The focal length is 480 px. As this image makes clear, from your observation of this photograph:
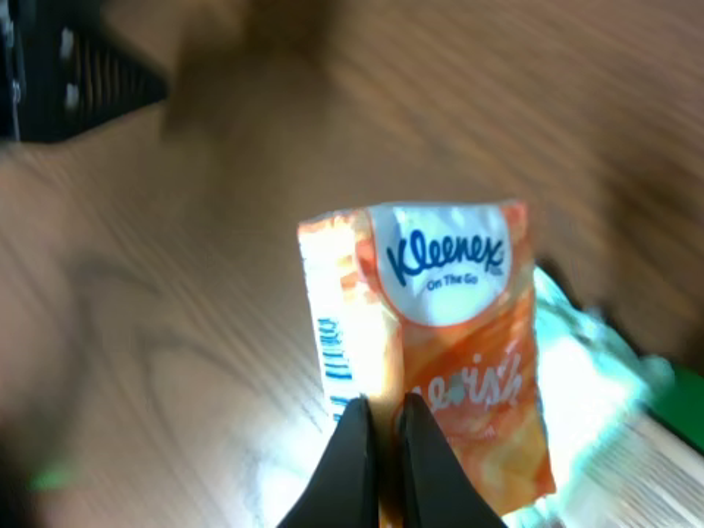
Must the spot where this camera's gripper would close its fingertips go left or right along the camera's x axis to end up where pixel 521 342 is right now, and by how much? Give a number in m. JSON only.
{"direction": "right", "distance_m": 0.034}

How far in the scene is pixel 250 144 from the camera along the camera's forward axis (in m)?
0.333

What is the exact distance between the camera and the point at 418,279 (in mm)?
93

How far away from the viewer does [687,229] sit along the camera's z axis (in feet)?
0.749

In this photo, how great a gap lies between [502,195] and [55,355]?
348 mm

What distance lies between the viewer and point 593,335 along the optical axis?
228 mm

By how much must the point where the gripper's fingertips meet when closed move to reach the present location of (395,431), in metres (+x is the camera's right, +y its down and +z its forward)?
(0.003, -0.004, -0.008)

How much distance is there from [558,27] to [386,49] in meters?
0.104

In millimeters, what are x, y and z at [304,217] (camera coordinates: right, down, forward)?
(-30, -30, 309)

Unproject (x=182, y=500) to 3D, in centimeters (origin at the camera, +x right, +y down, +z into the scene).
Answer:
(-11.0, 15.4, 31.5)

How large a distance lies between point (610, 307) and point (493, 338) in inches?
6.63

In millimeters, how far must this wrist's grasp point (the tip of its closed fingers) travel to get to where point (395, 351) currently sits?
19

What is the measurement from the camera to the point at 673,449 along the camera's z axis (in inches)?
6.68

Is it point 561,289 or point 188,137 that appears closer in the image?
point 561,289

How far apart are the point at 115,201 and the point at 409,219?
342 mm

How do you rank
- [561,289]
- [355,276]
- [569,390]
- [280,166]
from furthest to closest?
1. [280,166]
2. [561,289]
3. [569,390]
4. [355,276]

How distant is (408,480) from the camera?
0.225 feet

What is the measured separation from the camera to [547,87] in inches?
10.36

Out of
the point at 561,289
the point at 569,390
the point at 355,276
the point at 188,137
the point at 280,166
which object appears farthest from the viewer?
the point at 188,137

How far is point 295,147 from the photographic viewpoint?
0.319 metres

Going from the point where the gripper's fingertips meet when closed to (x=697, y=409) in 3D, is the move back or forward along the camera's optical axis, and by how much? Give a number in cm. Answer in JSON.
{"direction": "forward", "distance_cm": 8.3}

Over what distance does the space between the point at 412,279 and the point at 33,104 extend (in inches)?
7.07

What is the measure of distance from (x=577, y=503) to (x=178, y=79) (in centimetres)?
37.1

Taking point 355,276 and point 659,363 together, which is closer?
point 355,276

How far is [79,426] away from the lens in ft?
1.168

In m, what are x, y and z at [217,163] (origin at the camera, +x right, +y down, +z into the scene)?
(-0.094, -0.071, 0.341)

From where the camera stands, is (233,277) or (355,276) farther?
(233,277)
